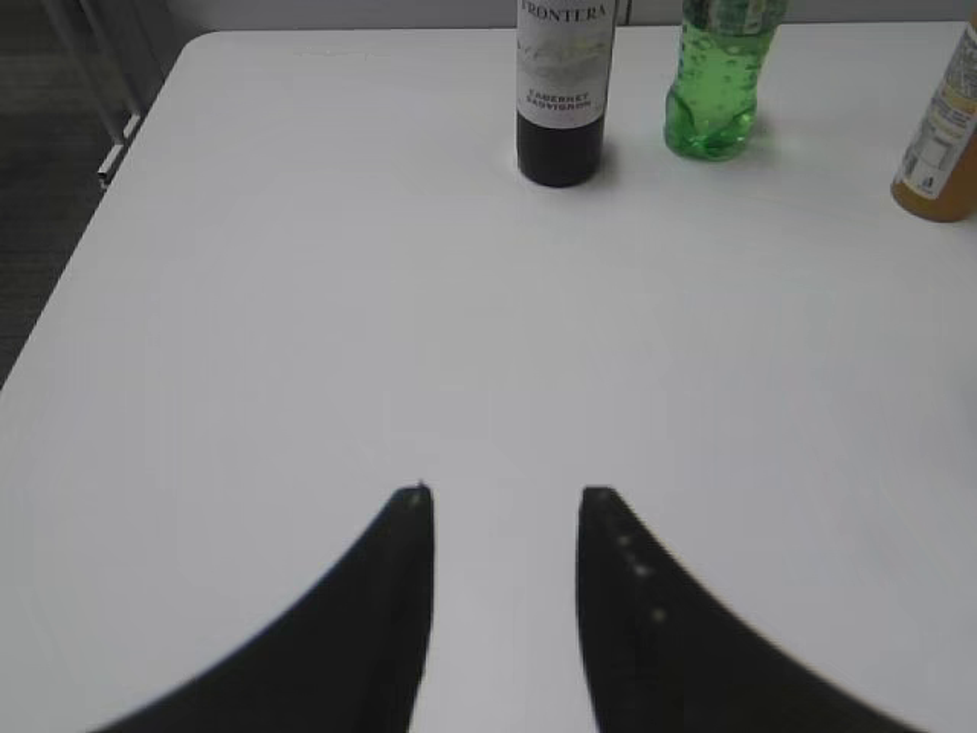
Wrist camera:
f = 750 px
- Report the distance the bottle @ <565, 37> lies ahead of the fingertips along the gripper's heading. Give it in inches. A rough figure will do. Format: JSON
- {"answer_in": 16}
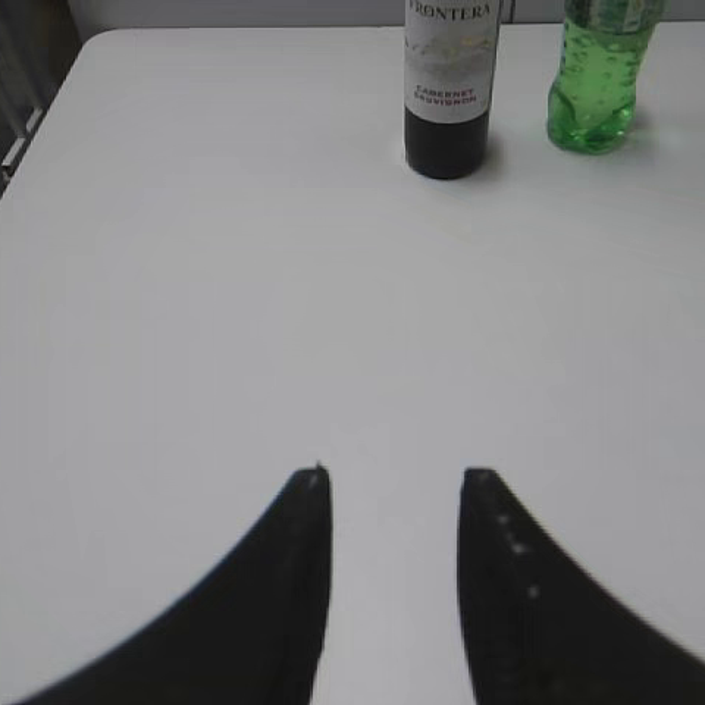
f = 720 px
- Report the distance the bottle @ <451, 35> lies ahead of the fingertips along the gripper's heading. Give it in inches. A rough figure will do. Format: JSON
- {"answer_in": 16}
